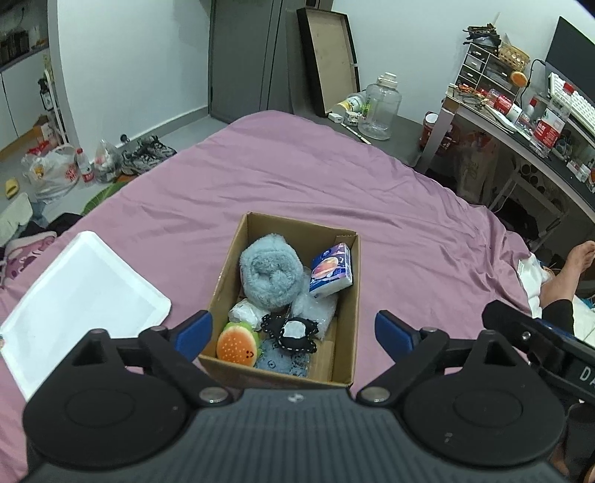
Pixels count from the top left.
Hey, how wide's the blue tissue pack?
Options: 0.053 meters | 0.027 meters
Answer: 0.053 meters
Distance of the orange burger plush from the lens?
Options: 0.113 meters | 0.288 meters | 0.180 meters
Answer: 0.288 meters
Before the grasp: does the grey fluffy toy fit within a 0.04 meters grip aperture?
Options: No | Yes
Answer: No
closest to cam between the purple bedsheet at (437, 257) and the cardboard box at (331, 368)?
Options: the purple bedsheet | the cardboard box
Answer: the cardboard box
